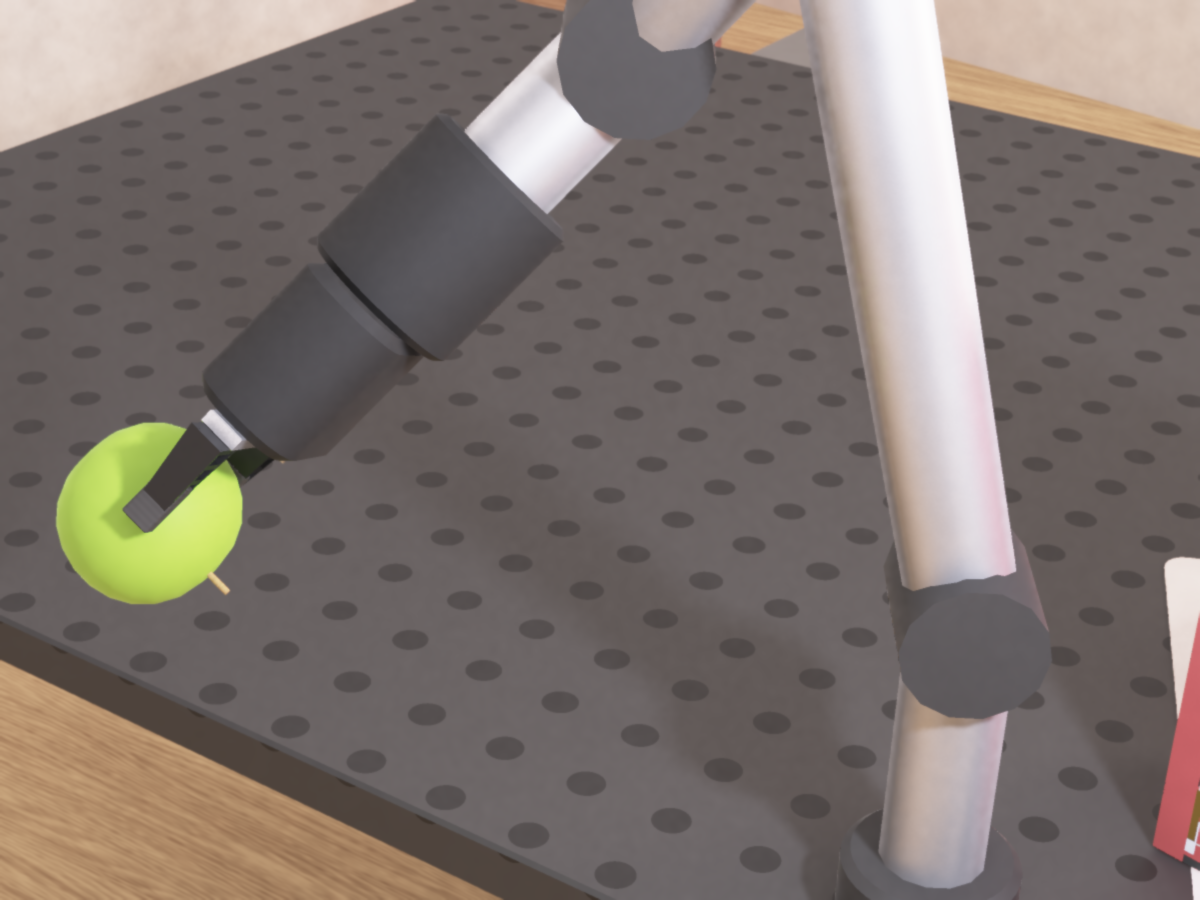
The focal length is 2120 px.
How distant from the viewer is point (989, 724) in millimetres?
827

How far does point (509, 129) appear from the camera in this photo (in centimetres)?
77.5

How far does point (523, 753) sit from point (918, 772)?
0.728 feet

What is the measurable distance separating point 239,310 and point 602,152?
66.4cm

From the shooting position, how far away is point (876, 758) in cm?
99.6

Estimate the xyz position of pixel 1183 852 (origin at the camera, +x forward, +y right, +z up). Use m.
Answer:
(0.932, 0.257, -0.177)

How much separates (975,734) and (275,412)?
0.298 meters

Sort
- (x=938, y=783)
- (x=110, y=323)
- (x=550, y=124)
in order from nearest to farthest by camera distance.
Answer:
(x=550, y=124), (x=938, y=783), (x=110, y=323)

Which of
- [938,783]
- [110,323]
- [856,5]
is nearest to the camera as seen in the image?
[856,5]

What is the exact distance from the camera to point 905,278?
0.734m

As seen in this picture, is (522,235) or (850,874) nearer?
(522,235)

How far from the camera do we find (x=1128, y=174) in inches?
66.48

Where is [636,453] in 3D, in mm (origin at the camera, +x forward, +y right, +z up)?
(1252, 22, -2)

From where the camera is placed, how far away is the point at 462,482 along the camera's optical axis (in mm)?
1214

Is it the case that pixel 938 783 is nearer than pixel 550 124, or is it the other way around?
pixel 550 124

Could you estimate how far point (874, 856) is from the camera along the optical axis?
0.878 m

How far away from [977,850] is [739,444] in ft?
1.459

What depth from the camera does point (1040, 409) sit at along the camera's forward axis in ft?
4.330

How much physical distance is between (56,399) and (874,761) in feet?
1.881

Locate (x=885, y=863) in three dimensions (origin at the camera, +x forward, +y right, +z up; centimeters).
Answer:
(87.3, 11.8, -17.0)

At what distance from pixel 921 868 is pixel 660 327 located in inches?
24.01

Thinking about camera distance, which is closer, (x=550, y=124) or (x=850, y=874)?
(x=550, y=124)

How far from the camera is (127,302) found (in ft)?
4.637
